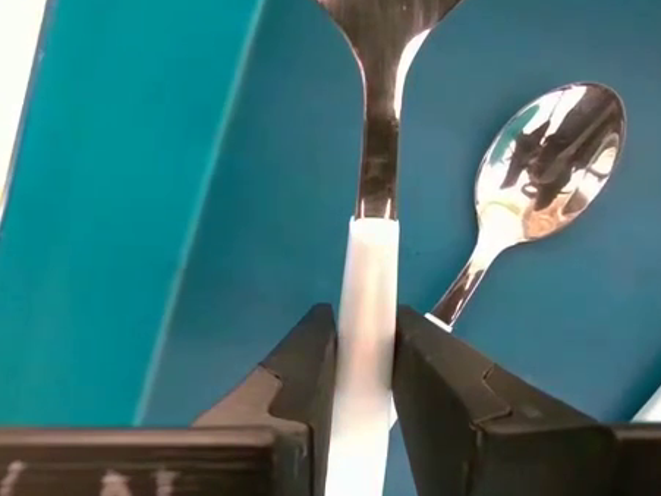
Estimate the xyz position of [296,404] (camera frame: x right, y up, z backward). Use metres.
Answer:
(-0.004, -0.021, -0.063)

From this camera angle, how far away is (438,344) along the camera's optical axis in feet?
0.278

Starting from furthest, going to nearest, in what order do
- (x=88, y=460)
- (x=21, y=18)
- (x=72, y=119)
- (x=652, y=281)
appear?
(x=21, y=18), (x=652, y=281), (x=72, y=119), (x=88, y=460)

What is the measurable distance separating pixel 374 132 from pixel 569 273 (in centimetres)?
7.4

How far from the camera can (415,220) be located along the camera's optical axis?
13.5 cm

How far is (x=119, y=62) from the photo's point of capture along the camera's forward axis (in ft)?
0.307

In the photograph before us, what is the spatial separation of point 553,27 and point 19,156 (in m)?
0.126

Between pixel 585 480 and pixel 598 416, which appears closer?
pixel 585 480

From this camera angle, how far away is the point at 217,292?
14.7 cm

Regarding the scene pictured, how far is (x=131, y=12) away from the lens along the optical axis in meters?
0.092

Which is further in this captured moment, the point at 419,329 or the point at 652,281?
the point at 652,281

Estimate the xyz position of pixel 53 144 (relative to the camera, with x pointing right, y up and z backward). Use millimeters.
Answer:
(-51, 19, -86)

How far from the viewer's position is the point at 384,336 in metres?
0.094

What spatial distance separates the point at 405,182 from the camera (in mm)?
134

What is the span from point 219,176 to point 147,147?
0.033 metres

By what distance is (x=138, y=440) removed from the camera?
0.035m

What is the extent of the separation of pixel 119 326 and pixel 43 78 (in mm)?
69

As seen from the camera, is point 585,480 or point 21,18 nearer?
point 585,480

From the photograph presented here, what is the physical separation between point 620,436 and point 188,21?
113mm

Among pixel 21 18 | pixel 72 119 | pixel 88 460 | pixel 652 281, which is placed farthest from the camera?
pixel 21 18

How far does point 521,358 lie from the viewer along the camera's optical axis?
134 millimetres

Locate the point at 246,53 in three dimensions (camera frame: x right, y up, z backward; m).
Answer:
(-0.024, 0.056, -0.137)

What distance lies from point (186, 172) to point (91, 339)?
1.96 inches
